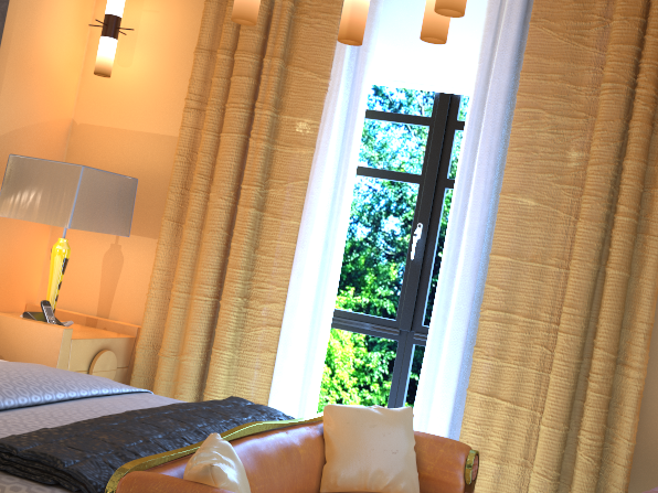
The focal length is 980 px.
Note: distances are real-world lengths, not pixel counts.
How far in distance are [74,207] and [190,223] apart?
57cm

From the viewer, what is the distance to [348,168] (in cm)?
472

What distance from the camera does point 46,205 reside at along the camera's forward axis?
15.1ft

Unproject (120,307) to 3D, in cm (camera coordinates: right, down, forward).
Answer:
(-109, 32, 523)

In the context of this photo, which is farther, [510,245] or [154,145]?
[154,145]

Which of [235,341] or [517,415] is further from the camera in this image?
[235,341]

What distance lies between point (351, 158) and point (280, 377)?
43.4 inches

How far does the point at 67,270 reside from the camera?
5359 mm

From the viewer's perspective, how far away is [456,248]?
4512mm

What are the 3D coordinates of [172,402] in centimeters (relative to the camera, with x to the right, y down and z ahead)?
(-61, 61, 393)

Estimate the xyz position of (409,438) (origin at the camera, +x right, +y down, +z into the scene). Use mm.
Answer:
(294, 702, 3598)

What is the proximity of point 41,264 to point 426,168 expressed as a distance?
2.15 metres

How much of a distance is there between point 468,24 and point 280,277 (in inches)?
62.3

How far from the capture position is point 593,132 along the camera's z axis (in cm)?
426

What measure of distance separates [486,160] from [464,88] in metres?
0.61

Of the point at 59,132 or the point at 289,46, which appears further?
the point at 59,132

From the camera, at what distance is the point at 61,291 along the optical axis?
537cm

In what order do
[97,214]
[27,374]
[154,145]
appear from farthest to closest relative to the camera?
[154,145] → [97,214] → [27,374]

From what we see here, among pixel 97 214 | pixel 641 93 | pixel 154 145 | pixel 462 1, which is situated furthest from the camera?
pixel 154 145

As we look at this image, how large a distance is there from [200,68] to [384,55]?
941 millimetres

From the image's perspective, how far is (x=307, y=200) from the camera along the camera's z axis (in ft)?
15.5

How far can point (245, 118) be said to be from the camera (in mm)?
4825

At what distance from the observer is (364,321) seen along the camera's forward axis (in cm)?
500
